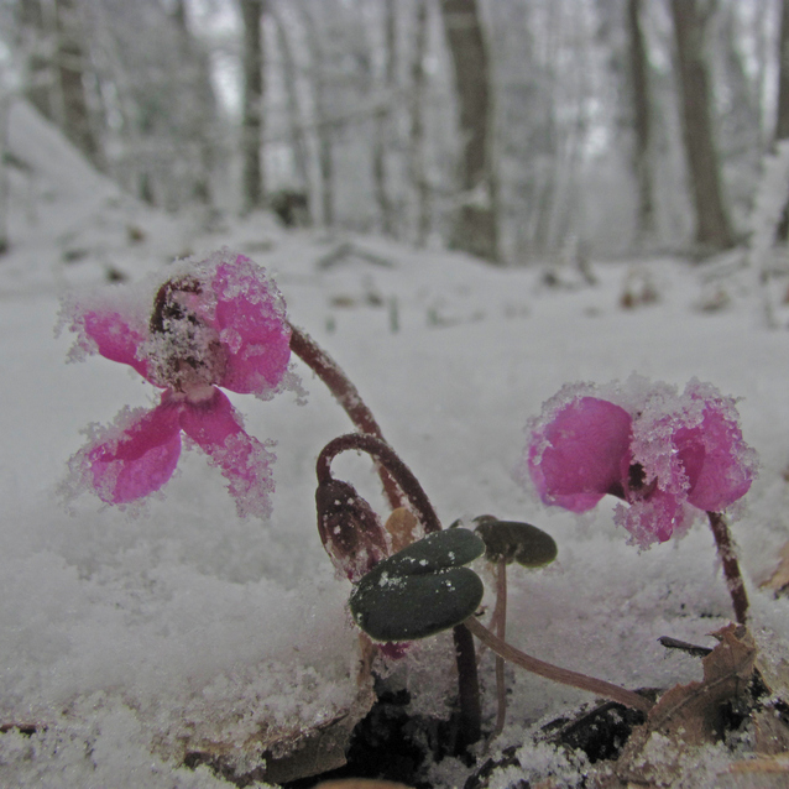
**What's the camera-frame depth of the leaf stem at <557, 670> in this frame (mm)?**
78

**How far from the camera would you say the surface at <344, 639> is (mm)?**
83

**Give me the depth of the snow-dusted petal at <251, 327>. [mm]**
73

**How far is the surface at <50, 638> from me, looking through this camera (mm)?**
79

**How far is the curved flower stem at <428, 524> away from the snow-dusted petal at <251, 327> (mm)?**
27

